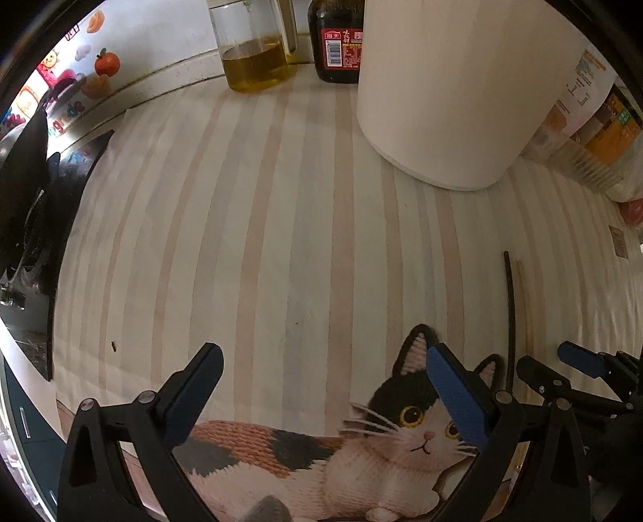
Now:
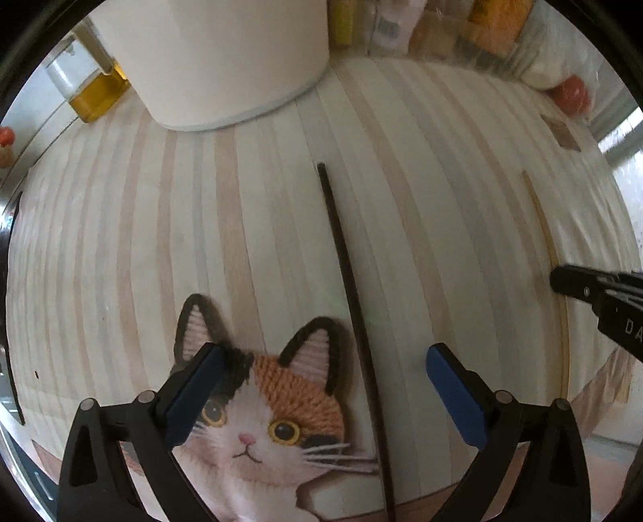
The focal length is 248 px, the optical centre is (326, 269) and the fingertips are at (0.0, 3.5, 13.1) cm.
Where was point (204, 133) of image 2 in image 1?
[424, 184]
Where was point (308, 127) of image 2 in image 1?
[497, 217]
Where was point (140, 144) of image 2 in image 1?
[347, 157]
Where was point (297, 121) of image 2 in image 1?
[490, 209]
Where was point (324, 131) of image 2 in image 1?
[506, 225]
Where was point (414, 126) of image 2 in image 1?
[546, 232]
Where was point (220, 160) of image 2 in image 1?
[441, 219]
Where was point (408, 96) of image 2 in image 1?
[543, 203]
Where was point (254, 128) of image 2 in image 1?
[463, 202]
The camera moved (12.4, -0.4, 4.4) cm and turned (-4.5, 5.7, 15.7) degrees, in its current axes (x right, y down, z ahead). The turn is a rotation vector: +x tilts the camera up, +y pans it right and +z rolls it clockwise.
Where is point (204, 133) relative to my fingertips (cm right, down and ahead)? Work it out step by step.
In image 1: (424, 184)
Lens distortion: too large to triangulate
Depth ≈ 14.1 cm
Right of the camera ≈ -8.7 cm
Down from the camera ≈ -9.7 cm
From the fingertips = (right, down, depth) - fingertips = (-8.7, -9.7, 14.1) - (0.0, 3.5, 13.1) = (-8.7, -13.2, 1.0) cm
Is that point where the fingertips would close? no
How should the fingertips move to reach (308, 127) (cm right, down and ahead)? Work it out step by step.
In image 1: (497, 217)
Lens distortion: too large to triangulate
Depth ≈ 14.1 cm
Right of the camera ≈ -1.2 cm
Down from the camera ≈ -9.2 cm
From the fingertips = (right, down, depth) - fingertips = (-1.2, -9.2, 14.1) - (0.0, 3.5, 13.1) = (-1.2, -12.7, 1.0) cm
Is that point where the fingertips would close? no
